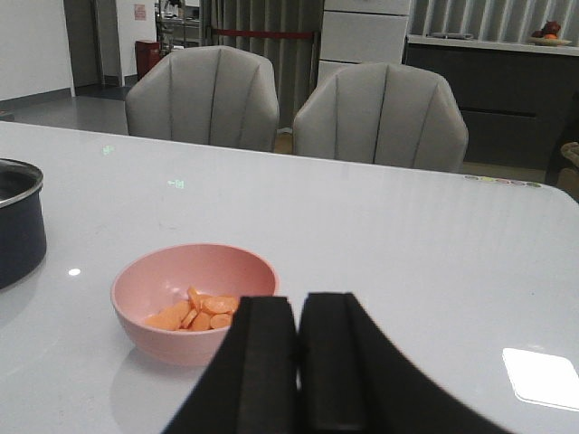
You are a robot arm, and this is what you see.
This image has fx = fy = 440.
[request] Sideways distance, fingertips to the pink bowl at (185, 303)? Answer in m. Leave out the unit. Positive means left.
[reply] 0.098
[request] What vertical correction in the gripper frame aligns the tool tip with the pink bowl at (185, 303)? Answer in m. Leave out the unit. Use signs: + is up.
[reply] -0.157
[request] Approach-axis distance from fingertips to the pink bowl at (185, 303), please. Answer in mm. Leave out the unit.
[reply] 255
